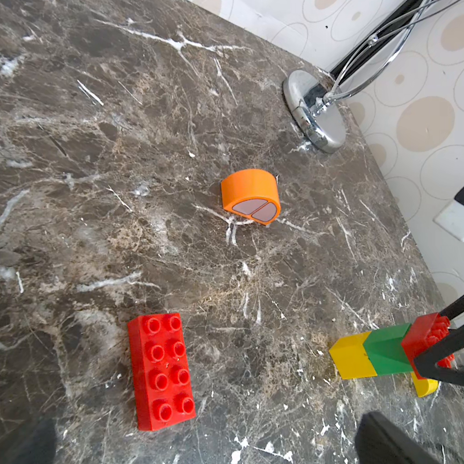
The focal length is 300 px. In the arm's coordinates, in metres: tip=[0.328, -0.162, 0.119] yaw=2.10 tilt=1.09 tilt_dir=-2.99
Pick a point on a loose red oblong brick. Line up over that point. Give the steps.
Loose red oblong brick: pixel (160, 371)
Going straight down, the gripper lands at: (92, 433)
Gap right in the image ≈ 0.030 m
Gap up in the image ≈ 0.032 m
Image right, in the arm's axes = (cos(yaw), sin(yaw)) = (cos(2.10), sin(2.10)) = (-0.505, 0.863)
Image up, in the arm's axes = (-sin(yaw), cos(yaw)) = (-0.863, -0.505)
Move = gap right × image right + gap up × image up = 0.030 × (-0.505, 0.863) + 0.032 × (-0.863, -0.505) = (-0.043, 0.010) m
New position = tip + move = (0.328, -0.162) + (-0.043, 0.010) = (0.285, -0.152) m
Distance to move = √((-0.043)² + 0.010²) = 0.044 m
Lined up before the move (within 0.02 m)? 0.044 ≥ 0.02, so no
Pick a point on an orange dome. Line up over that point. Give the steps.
Orange dome: pixel (249, 197)
Going straight down, the gripper lands at: (92, 433)
Gap right in the image ≈ 0.108 m
Gap up in the image ≈ 0.189 m
Image right, in the arm's axes = (cos(yaw), sin(yaw)) = (cos(2.10), sin(2.10)) = (-0.505, 0.863)
Image up, in the arm's axes = (-sin(yaw), cos(yaw)) = (-0.863, -0.505)
Move = gap right × image right + gap up × image up = 0.108 × (-0.505, 0.863) + 0.189 × (-0.863, -0.505) = (-0.218, -0.002) m
New position = tip + move = (0.328, -0.162) + (-0.218, -0.002) = (0.110, -0.164) m
Distance to move = √((-0.218)² + (-0.002)²) = 0.218 m
Lined up before the move (within 0.02 m)? 0.218 ≥ 0.02, so no
